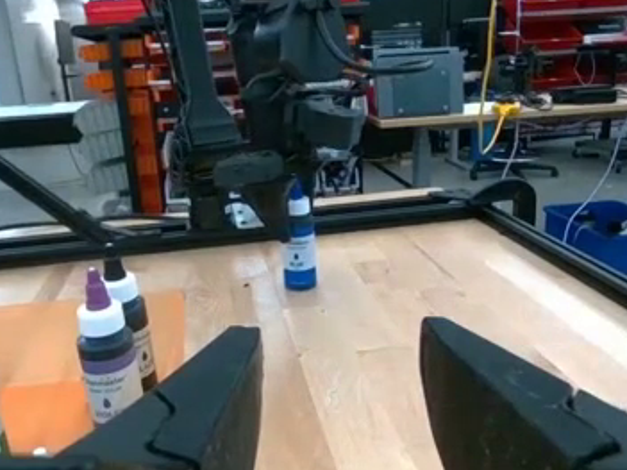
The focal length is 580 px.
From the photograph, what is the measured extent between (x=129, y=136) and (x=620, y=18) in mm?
3286

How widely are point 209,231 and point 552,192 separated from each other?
3.173 meters

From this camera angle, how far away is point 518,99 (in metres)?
2.511

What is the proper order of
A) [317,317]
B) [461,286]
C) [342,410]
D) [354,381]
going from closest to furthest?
1. [342,410]
2. [354,381]
3. [317,317]
4. [461,286]

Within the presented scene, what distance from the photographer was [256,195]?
1.829ft

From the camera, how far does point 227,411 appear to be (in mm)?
70

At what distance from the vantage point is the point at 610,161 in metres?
3.994

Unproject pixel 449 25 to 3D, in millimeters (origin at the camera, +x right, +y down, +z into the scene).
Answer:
(857, -1328, 3705)

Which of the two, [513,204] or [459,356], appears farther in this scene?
[513,204]

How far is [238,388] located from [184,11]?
0.687 m

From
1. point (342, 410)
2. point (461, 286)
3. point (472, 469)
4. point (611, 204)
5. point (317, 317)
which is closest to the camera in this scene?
point (472, 469)

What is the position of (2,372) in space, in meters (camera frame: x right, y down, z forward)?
(-0.236, 0.104, 0.422)

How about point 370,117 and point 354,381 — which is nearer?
point 354,381

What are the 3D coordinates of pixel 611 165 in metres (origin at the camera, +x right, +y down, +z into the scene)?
(1.889, -0.442, 3.729)

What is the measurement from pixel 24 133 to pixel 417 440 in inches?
144.48

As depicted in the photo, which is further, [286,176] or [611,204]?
[611,204]

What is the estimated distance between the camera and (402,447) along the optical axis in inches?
13.97

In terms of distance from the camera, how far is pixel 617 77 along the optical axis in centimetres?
362.3

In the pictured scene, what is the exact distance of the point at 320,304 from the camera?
1.843ft

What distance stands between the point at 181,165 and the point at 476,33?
11.258 ft

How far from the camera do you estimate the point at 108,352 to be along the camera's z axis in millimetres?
355

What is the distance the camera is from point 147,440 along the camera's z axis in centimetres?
6.0
